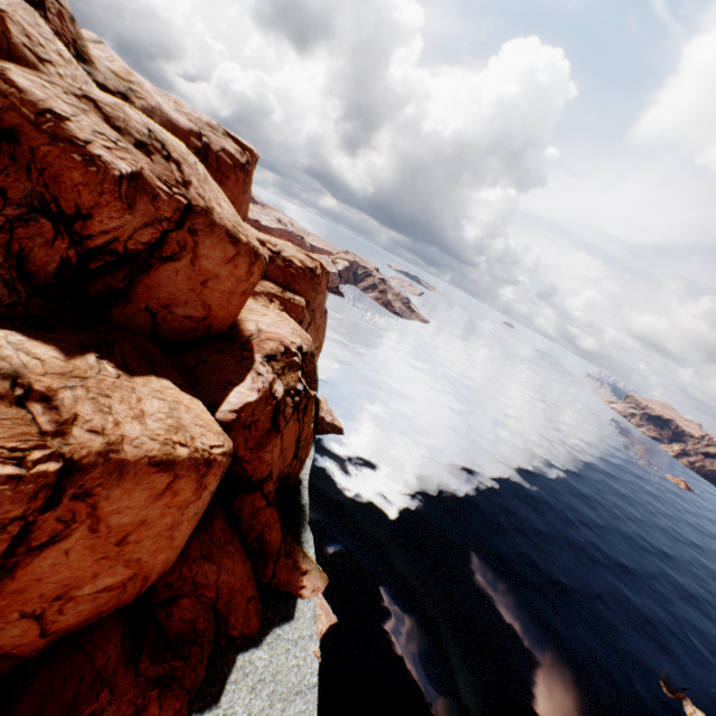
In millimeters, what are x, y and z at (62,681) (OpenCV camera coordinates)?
(-13225, 14475, 16000)

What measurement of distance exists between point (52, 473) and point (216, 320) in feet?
52.8

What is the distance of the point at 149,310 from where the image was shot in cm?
2350

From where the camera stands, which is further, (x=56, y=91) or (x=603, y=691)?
(x=603, y=691)

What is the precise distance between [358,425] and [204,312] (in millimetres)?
34765

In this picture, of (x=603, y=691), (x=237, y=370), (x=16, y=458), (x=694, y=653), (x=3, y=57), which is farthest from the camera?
(x=694, y=653)

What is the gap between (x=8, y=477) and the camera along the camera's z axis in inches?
459

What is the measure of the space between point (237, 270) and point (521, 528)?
2044 inches

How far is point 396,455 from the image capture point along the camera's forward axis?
175 feet

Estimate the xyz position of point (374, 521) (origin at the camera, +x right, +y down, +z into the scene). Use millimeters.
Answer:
(1793, 18112, 39562)

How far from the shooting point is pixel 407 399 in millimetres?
74062

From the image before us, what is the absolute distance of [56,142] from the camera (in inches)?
632

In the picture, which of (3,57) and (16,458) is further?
(3,57)

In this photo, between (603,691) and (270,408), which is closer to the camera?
(270,408)

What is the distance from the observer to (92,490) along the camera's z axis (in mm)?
14227

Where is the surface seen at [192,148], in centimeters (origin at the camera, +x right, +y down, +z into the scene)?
(-1226, -1558, 2659)

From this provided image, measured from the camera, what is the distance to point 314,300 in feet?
166

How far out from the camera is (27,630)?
591 inches

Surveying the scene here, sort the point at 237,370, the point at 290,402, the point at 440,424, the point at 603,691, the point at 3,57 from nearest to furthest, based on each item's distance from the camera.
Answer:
1. the point at 3,57
2. the point at 237,370
3. the point at 290,402
4. the point at 603,691
5. the point at 440,424

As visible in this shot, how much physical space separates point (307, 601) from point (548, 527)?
145 ft

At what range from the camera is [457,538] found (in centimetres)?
4350

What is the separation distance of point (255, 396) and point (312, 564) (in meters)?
16.4

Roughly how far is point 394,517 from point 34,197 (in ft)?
134
